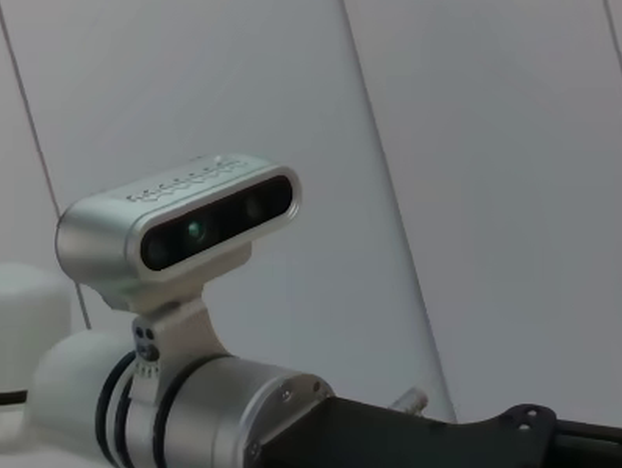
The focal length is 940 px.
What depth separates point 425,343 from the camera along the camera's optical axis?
1.034 m

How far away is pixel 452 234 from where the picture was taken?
3.047 feet

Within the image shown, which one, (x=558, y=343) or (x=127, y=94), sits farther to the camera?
(x=127, y=94)

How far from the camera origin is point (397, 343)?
40.20 inches

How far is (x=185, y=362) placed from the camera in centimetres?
35.8

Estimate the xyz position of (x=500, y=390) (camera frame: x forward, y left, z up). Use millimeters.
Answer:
(921, -186, -154)

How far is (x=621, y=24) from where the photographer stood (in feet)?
2.106

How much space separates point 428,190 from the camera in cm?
94.9

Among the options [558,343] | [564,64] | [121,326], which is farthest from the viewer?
[121,326]

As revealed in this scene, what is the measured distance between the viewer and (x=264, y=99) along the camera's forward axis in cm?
97.8

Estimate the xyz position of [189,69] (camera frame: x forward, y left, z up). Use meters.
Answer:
(0.950, 0.120, 0.163)

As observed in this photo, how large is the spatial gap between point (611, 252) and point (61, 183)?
0.500 meters

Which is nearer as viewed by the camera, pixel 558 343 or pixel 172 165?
pixel 558 343

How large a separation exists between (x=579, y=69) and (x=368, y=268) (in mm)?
383

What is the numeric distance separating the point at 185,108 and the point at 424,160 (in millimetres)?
242

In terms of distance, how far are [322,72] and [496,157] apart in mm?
258

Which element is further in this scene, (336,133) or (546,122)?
(336,133)

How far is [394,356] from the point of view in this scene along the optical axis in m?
1.018

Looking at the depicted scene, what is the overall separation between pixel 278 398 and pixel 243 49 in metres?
0.687

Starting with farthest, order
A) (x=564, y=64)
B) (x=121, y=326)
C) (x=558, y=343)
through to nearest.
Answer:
(x=121, y=326), (x=558, y=343), (x=564, y=64)

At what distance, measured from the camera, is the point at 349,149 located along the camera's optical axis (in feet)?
3.320

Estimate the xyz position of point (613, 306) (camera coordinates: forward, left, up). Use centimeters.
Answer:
(72.9, -23.6, -5.6)

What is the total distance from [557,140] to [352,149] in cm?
31.3
